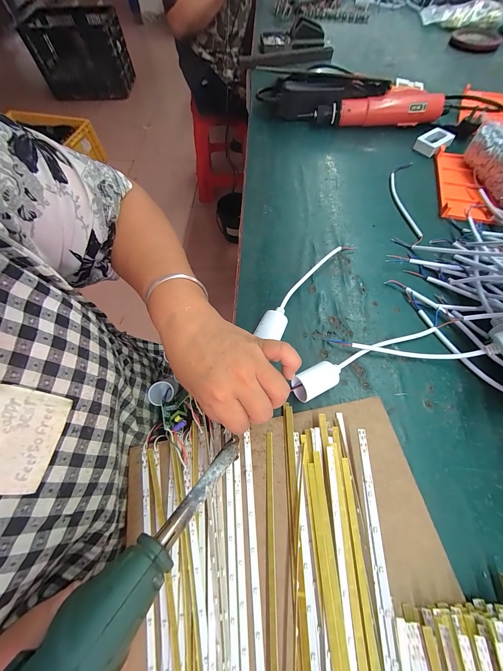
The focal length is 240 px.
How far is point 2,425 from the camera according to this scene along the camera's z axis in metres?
0.141

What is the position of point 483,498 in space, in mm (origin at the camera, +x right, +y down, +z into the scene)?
(210, 148, 211)

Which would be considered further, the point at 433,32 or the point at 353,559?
the point at 433,32

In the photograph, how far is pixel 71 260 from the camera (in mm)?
228

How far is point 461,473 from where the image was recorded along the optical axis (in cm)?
22.1

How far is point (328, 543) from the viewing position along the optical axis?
18.7cm

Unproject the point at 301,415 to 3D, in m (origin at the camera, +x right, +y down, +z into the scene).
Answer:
(0.052, 0.083, 0.245)

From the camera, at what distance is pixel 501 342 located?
23.3 cm

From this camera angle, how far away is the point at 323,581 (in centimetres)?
17.7

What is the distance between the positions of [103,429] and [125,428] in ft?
0.174

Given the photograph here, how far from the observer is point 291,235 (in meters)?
0.355

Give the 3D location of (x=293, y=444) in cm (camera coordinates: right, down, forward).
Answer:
(4.1, 10.5, 22.7)

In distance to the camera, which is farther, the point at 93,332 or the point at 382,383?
the point at 382,383

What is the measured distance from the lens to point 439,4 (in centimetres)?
71.9

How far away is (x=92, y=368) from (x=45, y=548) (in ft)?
0.373

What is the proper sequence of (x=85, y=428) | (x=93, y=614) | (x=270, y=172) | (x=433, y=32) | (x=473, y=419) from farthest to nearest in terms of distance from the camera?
(x=433, y=32) > (x=270, y=172) > (x=473, y=419) > (x=85, y=428) > (x=93, y=614)

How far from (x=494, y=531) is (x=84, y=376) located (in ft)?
1.188

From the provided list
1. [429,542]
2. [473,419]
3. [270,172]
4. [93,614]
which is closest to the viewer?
[93,614]

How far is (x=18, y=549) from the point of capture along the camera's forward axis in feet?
0.436

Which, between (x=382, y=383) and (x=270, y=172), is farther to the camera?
(x=270, y=172)

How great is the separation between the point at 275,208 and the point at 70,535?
43.7cm

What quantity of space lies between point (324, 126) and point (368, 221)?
275mm

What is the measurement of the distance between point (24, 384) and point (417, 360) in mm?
358
